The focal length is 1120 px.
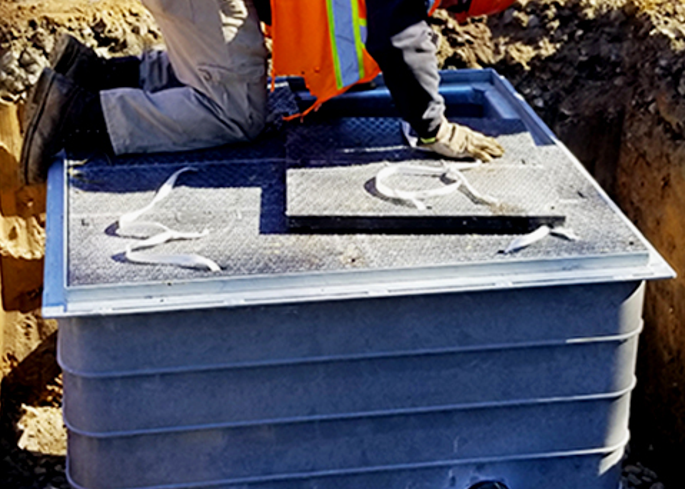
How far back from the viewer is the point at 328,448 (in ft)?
9.72

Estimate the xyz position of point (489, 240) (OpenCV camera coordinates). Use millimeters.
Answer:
(399, -10, 3037)

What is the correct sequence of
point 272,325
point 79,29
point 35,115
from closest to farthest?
point 272,325 < point 35,115 < point 79,29

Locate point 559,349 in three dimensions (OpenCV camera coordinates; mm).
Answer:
(572, 276, 2955)

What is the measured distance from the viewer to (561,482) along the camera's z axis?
314 centimetres

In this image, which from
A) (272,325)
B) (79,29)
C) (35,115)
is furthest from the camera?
(79,29)

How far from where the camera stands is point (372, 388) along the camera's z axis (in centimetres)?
291

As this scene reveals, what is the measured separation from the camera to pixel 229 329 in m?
2.78

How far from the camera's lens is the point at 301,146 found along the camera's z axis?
3528 mm

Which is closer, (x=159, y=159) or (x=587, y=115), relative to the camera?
(x=159, y=159)

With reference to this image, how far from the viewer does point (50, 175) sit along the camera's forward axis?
3.47 m

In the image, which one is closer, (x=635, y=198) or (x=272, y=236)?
(x=272, y=236)

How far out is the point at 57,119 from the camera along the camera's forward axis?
3.53 meters

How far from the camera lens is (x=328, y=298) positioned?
2752 millimetres

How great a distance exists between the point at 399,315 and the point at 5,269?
238 cm

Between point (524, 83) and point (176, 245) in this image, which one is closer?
point (176, 245)

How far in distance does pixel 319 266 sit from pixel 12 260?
86.6 inches

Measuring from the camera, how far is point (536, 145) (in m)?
3.63

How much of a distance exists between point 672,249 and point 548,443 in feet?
5.74

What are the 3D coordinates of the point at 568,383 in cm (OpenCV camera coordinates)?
(60, 37, 300)

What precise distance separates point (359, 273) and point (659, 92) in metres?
2.43

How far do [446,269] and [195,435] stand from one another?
2.53 ft

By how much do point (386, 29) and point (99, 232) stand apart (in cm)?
99
